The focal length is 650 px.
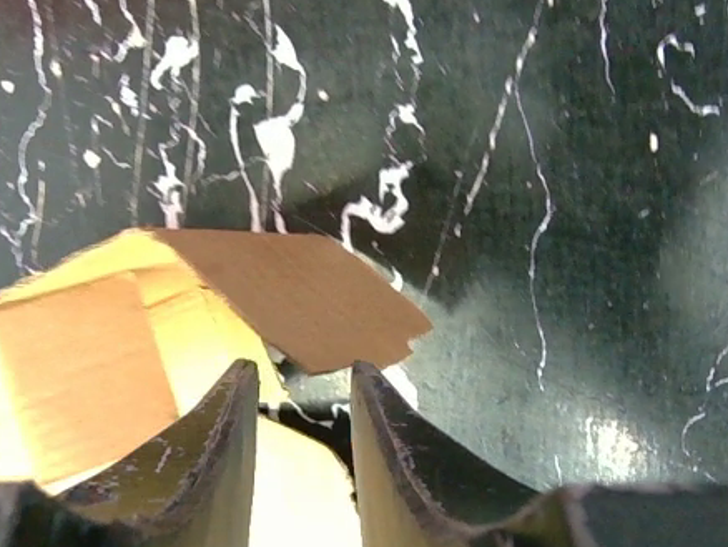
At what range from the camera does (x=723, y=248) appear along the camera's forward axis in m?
0.18

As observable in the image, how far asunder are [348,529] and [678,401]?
0.12 meters

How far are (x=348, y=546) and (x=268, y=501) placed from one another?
3.5cm

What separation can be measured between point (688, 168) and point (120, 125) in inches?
7.38

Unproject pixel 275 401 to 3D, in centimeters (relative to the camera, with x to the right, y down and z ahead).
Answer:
(-3.3, 4.8, 24.0)

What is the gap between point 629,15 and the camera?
0.18 m

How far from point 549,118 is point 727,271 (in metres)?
0.06

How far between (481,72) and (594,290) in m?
0.07

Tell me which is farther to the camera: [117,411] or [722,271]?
[722,271]

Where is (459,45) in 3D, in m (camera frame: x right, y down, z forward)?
(0.027, -0.066, 0.193)

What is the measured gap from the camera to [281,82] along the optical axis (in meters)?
0.21

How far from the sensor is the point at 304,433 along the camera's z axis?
238 millimetres

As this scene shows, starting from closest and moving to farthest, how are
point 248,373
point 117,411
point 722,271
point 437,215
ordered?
point 248,373
point 117,411
point 722,271
point 437,215

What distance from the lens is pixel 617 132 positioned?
0.18 metres

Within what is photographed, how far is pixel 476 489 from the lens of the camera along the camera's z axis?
7.7cm

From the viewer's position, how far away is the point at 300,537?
0.25 metres

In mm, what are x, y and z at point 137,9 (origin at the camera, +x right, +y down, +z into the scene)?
(-80, -93, 225)

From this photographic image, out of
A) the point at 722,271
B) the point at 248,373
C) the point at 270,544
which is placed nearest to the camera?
the point at 248,373

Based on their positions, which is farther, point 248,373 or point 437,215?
point 437,215

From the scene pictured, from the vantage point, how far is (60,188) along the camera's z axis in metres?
0.25

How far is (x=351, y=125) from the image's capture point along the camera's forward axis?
0.21 m

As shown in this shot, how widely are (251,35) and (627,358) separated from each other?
154 mm
